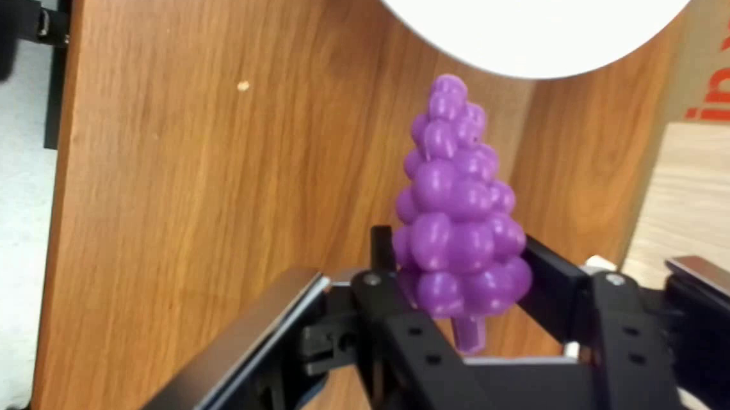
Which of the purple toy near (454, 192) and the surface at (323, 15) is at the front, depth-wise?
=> purple toy near (454, 192)
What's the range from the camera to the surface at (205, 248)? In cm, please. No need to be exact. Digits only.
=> 25
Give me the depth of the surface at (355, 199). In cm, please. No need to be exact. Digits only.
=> 27
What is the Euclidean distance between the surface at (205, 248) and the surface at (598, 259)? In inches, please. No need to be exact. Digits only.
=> 10
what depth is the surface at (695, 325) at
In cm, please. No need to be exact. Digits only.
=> 11
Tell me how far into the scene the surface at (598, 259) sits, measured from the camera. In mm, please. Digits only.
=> 323
